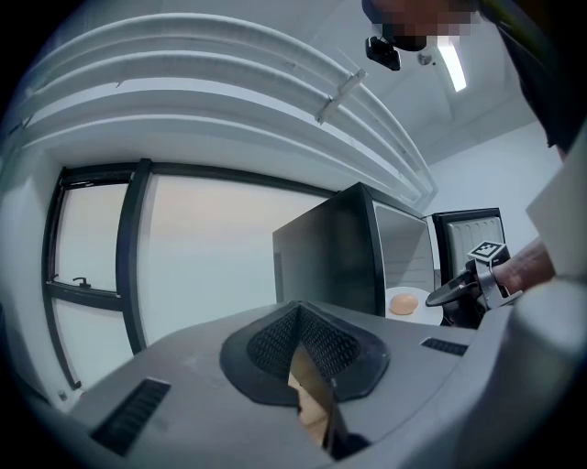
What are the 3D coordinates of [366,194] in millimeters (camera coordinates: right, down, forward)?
(95, -53, 170)

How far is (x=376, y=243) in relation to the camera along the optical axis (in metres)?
0.159

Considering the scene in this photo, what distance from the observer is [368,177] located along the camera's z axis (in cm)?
130.9

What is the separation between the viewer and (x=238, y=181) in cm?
94.0

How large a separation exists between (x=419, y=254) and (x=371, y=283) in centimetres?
38.9

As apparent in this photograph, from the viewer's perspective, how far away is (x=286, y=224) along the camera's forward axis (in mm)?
357

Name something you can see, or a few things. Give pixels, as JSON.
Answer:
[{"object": "ceiling strip light", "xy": [451, 67]}, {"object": "tall window", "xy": [212, 267]}]

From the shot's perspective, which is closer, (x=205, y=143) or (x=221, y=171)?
(x=205, y=143)

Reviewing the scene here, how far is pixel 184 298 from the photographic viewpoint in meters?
0.636

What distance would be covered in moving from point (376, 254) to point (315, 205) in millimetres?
1136

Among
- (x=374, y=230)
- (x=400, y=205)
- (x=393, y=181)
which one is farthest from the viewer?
(x=393, y=181)

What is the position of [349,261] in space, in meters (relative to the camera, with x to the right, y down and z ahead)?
(0.074, 0.038, 0.181)

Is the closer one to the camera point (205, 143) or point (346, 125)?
point (205, 143)

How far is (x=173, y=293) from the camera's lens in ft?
2.004

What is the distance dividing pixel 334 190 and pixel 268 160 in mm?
778

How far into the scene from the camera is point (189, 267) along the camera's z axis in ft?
2.257

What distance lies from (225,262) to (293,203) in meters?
0.686

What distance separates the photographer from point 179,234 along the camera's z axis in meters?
0.693
